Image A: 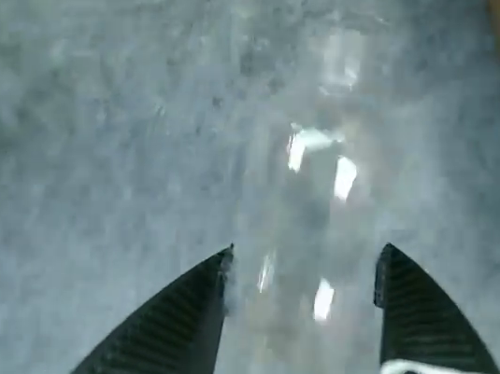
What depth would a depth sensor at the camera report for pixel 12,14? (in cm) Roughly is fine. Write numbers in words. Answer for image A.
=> fourteen centimetres
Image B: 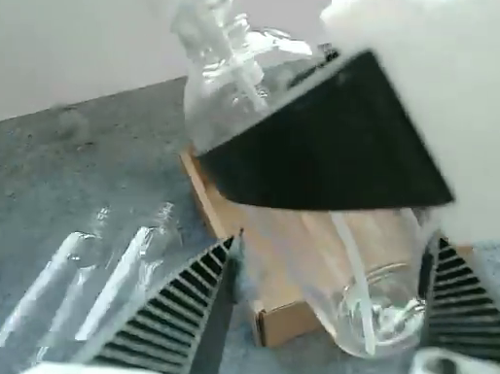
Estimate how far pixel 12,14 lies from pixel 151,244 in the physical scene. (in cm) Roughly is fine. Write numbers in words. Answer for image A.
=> nine centimetres
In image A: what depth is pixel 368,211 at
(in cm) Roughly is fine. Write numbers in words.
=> fifteen centimetres
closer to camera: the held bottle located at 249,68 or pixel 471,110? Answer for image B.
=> pixel 471,110
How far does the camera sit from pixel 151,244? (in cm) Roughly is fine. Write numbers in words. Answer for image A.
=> sixteen centimetres
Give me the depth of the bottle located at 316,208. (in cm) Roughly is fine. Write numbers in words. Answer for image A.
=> fifteen centimetres
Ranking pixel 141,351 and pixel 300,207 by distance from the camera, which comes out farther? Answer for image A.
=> pixel 300,207
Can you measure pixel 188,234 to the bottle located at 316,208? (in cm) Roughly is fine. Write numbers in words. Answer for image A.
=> five centimetres
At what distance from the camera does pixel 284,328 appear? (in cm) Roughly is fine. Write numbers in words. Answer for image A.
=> sixteen centimetres
